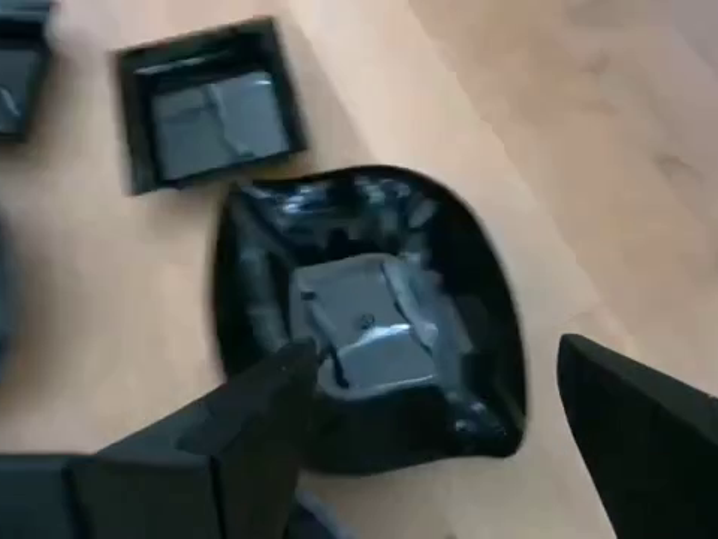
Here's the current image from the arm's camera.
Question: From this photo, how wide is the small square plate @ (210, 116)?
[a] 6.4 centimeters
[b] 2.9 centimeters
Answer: [a] 6.4 centimeters

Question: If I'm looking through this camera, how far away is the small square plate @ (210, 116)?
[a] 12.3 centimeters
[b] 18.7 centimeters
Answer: [b] 18.7 centimeters

